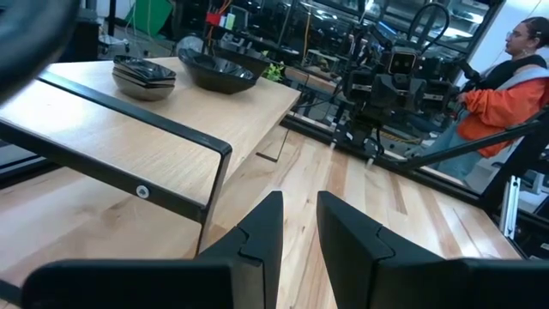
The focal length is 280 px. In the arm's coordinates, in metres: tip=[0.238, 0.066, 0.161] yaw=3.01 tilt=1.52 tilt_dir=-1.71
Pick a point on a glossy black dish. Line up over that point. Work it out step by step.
Glossy black dish: pixel (218, 75)
Spot straight below the gripper: below the image
Gap right in the image ≈ -0.079 m
Gap up in the image ≈ 0.221 m
Image right, in the arm's axes = (cos(yaw), sin(yaw)) = (cos(3.01), sin(3.01)) = (-0.991, 0.131)
Image up, in the arm's axes = (-sin(yaw), cos(yaw)) = (-0.131, -0.991)
Move = gap right × image right + gap up × image up = -0.079 × (-0.991, 0.131) + 0.221 × (-0.131, -0.991) = (0.049, -0.229) m
New position = tip + move = (0.238, 0.066) + (0.049, -0.229) = (0.287, -0.163) m
Length of the move = √(0.049² + (-0.229)²) = 0.234 m
Lined up already (within 0.02 m)? 0.234 ≥ 0.02, so no
